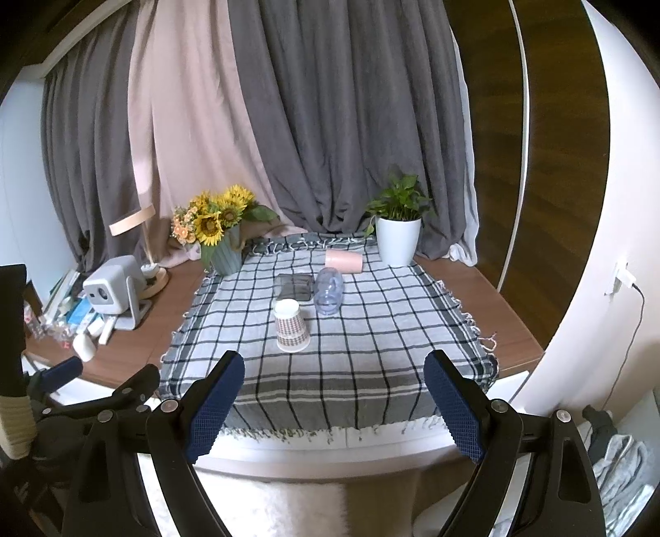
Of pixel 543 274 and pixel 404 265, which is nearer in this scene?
pixel 543 274

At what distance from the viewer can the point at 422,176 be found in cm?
71.2

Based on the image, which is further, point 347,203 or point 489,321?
point 347,203

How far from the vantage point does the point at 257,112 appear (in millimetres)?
664

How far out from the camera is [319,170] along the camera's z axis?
76.9cm

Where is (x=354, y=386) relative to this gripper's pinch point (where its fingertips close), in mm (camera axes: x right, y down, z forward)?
(37, 146, 300)

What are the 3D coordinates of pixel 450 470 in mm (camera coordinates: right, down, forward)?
(501, 798, 790)

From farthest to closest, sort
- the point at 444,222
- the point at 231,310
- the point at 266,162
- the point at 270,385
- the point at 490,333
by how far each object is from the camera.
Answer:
the point at 266,162
the point at 444,222
the point at 231,310
the point at 490,333
the point at 270,385

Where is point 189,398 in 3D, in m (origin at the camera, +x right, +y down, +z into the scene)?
(-0.052, 0.041, 0.075)

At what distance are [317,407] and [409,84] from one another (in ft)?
2.881

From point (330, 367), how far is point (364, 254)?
47.2cm

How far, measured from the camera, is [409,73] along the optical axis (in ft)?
1.787

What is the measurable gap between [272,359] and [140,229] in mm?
912

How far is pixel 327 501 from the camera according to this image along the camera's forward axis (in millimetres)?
750

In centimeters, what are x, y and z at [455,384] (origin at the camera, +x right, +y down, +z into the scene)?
(4.5, 3.8, 8.2)

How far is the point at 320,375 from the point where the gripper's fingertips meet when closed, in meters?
0.350

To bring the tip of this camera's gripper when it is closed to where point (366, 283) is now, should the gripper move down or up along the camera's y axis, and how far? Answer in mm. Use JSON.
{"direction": "up", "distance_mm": 38}

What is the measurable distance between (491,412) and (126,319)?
0.844 m

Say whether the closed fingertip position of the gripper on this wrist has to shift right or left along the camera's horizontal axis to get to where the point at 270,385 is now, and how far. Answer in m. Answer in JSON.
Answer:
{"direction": "left", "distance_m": 0.118}

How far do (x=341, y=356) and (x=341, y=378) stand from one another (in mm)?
53

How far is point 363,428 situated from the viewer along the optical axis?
492 millimetres

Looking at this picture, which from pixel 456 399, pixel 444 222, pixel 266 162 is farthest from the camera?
pixel 266 162

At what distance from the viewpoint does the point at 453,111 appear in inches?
21.48

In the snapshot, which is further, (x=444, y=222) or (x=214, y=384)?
(x=444, y=222)

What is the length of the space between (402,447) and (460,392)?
665mm

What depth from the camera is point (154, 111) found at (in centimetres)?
55.1

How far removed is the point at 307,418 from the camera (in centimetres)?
45.1
